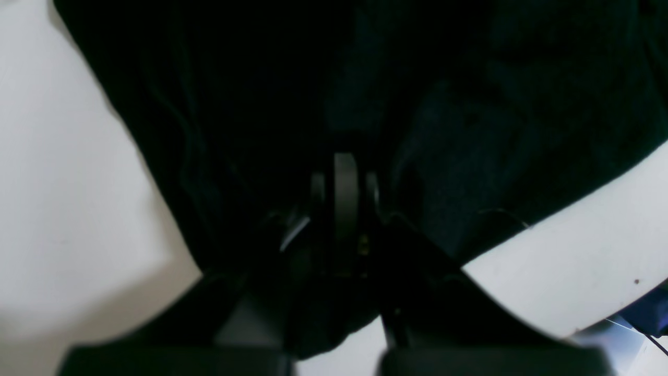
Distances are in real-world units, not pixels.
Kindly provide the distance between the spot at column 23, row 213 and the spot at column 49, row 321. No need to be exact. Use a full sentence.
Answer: The 3D distance between the spot at column 23, row 213 and the spot at column 49, row 321 comes to 5 cm.
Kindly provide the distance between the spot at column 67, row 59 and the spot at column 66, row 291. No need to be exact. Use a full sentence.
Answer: The 3D distance between the spot at column 67, row 59 and the spot at column 66, row 291 comes to 9 cm.
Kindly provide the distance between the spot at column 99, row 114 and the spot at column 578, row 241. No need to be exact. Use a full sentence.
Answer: The 3D distance between the spot at column 99, row 114 and the spot at column 578, row 241 comes to 21 cm.
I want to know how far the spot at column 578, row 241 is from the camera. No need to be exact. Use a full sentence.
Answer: The distance between the lens and the spot at column 578, row 241 is 13 cm.
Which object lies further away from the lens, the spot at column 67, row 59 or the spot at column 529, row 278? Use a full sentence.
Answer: Between the spot at column 67, row 59 and the spot at column 529, row 278, the one lying at greater depth is the spot at column 529, row 278.
